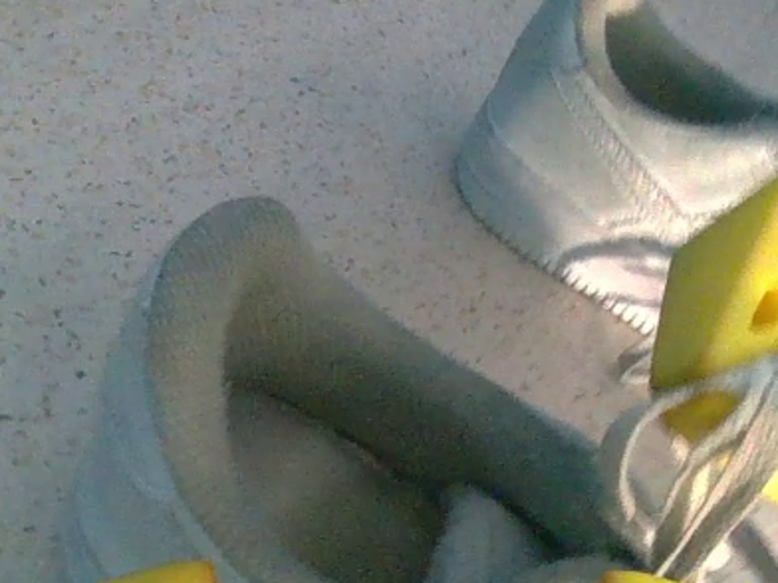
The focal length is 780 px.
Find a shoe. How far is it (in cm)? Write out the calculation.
Position in the image: (610, 141)
Edges: (523, 254), (690, 52)
Apparent span = √((690 - 523)² + (254 - 52)²) = 262 px
Real span ≈ 10.5 cm
Depth = focal length · real span / apparent span = 780 · 10.5 / 262 = 31.3 cm
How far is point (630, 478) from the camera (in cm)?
11.3
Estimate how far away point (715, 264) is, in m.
0.116
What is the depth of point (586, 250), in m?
0.322
